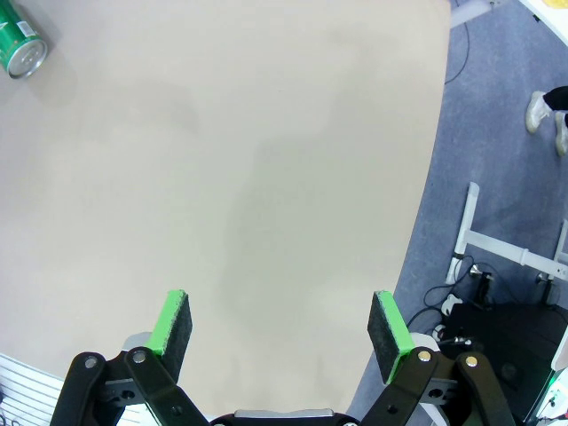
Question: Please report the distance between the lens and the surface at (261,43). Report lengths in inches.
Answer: About 11.9in.

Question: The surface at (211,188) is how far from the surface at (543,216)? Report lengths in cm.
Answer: About 213.6cm.

